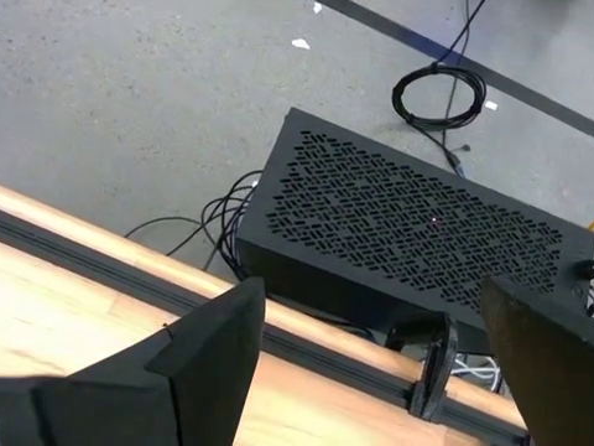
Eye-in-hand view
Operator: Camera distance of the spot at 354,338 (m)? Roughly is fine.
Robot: approximately 0.3 m
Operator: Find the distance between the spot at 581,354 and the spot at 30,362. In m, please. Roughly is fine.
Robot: approximately 0.3 m
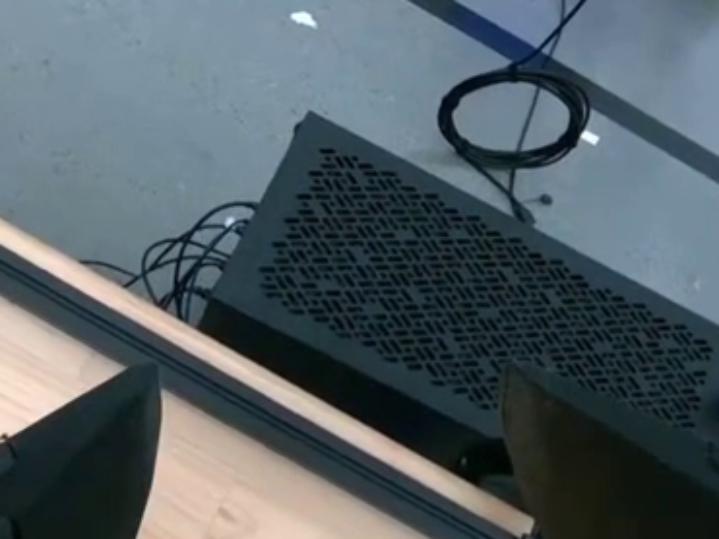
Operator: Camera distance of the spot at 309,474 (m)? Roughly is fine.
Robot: approximately 0.3 m
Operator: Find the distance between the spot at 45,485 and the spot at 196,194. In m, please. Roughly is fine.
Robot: approximately 1.2 m
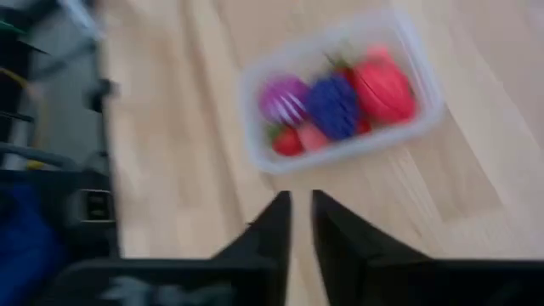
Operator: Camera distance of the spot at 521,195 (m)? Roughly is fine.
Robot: approximately 0.2 m
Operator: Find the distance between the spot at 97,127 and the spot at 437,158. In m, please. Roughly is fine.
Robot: approximately 0.5 m
